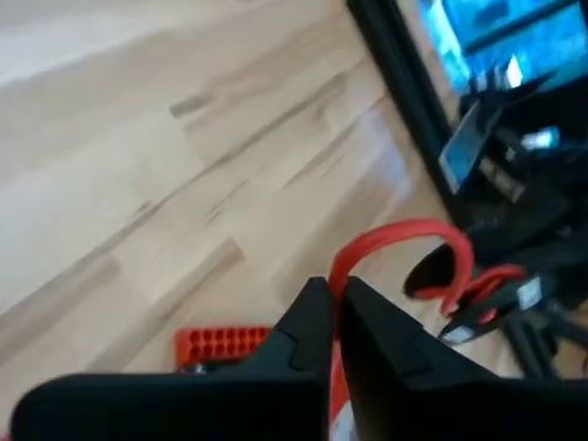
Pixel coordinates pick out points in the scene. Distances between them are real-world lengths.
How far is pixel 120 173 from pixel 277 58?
173 mm

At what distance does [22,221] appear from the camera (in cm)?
18.2

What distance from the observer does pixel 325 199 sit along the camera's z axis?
1.109 feet

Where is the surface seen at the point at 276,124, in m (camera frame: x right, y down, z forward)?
(-0.014, -0.075, 0.312)

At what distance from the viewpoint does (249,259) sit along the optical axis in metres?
0.271

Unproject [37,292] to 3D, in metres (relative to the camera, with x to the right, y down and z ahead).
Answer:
(-0.120, 0.033, 0.181)

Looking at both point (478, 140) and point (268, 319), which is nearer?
point (268, 319)

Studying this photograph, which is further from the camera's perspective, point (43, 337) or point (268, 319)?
point (268, 319)

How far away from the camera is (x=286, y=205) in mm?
304

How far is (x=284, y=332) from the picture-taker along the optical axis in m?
0.069

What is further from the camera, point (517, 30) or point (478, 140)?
point (517, 30)

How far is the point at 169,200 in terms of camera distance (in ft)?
0.775

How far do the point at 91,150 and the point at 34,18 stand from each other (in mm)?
71

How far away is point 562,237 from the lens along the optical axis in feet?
0.809

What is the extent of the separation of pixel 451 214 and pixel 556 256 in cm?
26.1

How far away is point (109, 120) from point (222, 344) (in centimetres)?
14.2

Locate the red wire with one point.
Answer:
(349, 260)

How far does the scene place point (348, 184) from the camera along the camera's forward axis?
36.4cm
